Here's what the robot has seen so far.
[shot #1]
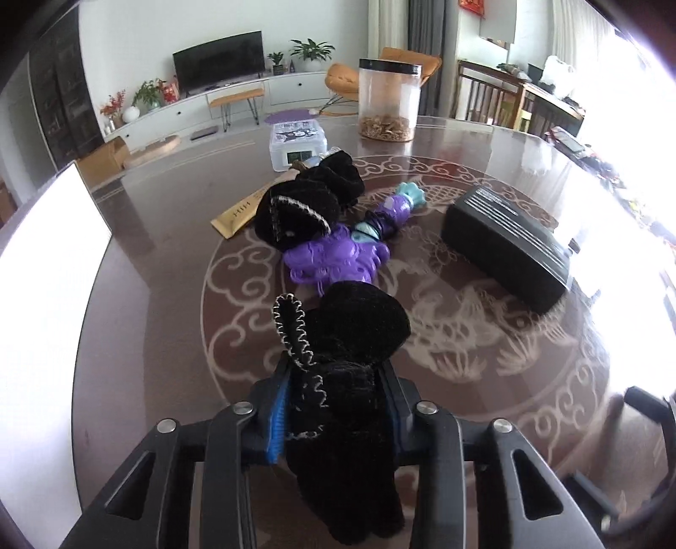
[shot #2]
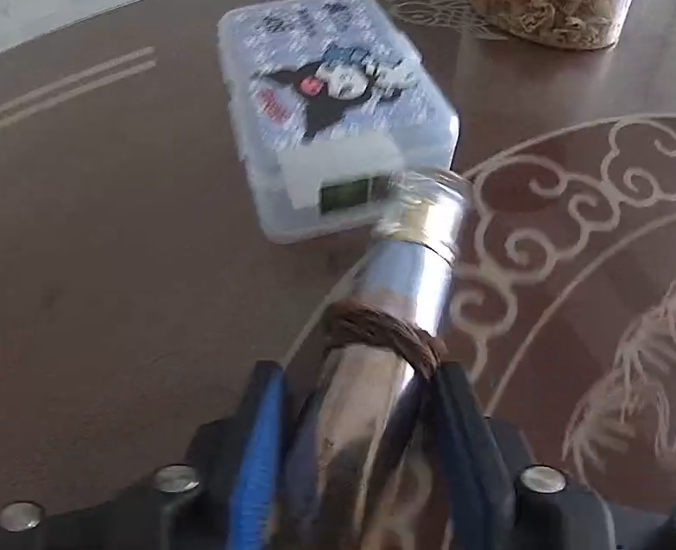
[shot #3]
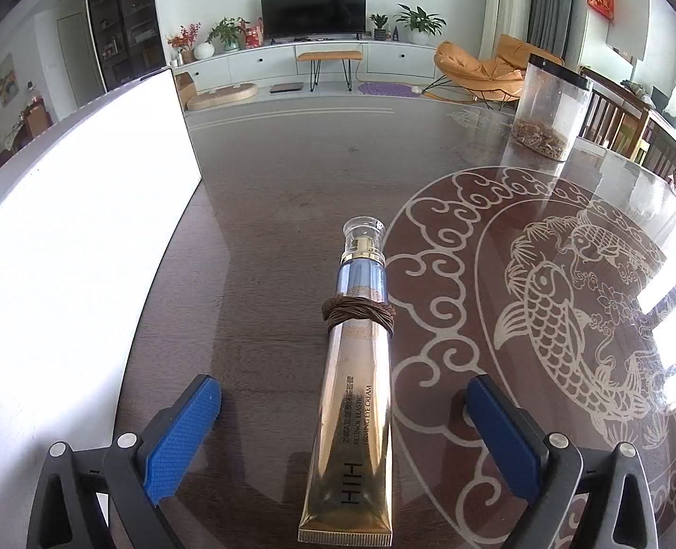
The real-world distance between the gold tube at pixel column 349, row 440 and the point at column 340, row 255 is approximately 4.1 inches.
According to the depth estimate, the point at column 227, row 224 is 7.0 inches from the camera.
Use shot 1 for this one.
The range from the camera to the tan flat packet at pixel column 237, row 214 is 7.7 inches.
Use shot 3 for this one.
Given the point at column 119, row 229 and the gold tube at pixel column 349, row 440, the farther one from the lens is the point at column 119, row 229.
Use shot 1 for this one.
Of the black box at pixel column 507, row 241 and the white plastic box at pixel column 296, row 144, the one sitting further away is the white plastic box.
